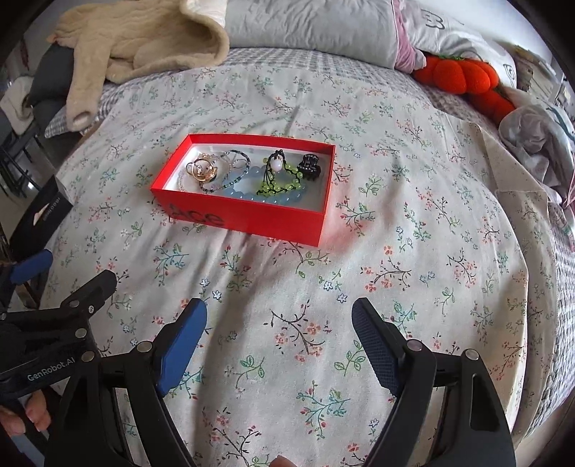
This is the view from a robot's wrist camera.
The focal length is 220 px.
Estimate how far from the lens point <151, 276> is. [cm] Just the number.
20.8
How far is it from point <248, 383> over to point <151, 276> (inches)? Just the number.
5.9
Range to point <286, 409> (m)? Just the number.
0.142
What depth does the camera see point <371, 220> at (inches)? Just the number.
9.1
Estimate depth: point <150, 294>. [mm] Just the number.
196
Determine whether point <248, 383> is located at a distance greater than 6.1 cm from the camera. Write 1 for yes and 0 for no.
1
